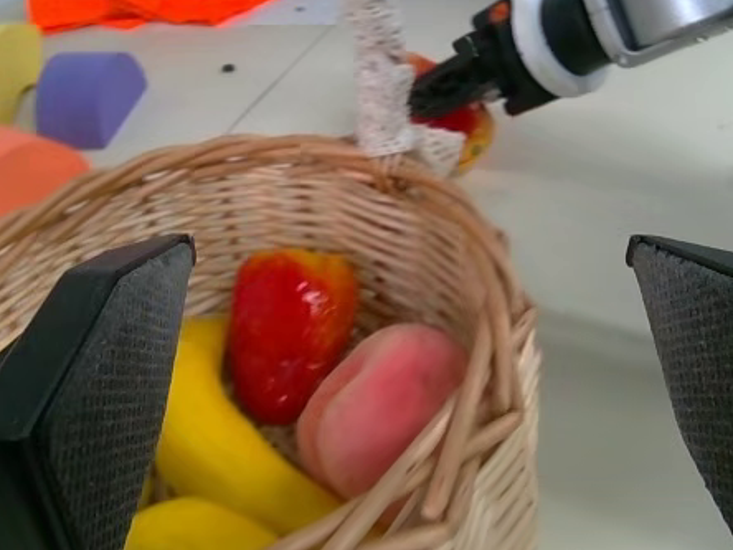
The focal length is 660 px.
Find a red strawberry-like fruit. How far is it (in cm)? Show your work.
Position in the image: (296, 296)
Opposite edges: (284, 423), (300, 249)
Apparent size = sqrt((300 - 284)**2 + (423 - 249)**2) = 175 px
Physical size ~ 6.9 cm
Distance from the camera = focal length * physical size / apparent size = 660 * 6.9 / 175 = 26.0 cm
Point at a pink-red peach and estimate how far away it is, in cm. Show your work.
Position in the image: (370, 408)
Opposite edges: (312, 473), (440, 330)
Apparent size = sqrt((440 - 312)**2 + (473 - 330)**2) = 192 px
Physical size ~ 6.3 cm
Distance from the camera = focal length * physical size / apparent size = 660 * 6.3 / 192 = 21.7 cm
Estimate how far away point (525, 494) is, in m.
0.168
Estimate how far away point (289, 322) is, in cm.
25.2
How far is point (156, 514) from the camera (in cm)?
20.1
